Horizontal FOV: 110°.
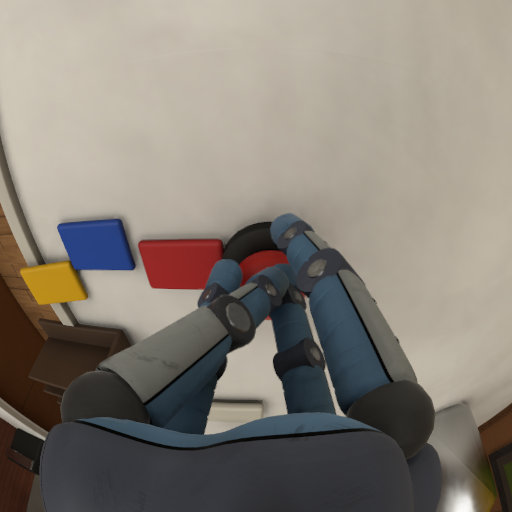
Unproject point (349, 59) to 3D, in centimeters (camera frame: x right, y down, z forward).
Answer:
(5.7, -12.0, 12.4)

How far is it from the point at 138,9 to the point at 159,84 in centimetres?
5.7

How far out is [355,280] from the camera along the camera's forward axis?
2.77 inches

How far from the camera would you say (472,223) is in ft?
0.620

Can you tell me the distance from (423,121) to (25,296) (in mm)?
2520

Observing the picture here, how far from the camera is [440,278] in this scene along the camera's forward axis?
228 millimetres

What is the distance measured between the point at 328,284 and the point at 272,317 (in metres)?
0.062

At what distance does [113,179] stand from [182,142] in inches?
2.39

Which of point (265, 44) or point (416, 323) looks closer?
point (265, 44)

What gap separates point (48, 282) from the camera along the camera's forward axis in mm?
211

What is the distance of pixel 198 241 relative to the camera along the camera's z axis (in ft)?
0.643

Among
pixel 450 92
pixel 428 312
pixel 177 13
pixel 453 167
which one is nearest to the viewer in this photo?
pixel 177 13

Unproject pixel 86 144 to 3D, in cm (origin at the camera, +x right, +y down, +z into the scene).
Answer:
(-12.2, -8.0, 15.3)

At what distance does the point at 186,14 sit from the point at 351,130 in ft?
0.419

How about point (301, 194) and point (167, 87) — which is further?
point (301, 194)

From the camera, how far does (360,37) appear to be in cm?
11.4

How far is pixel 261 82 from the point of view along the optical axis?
0.445ft

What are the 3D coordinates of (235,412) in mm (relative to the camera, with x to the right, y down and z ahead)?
(-32, 241, 361)

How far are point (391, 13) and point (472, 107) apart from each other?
92 mm

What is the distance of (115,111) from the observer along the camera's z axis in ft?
0.464

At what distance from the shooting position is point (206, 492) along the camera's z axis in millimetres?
22

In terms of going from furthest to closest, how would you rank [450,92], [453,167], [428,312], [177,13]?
[428,312] → [453,167] → [450,92] → [177,13]

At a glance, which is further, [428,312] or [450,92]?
[428,312]
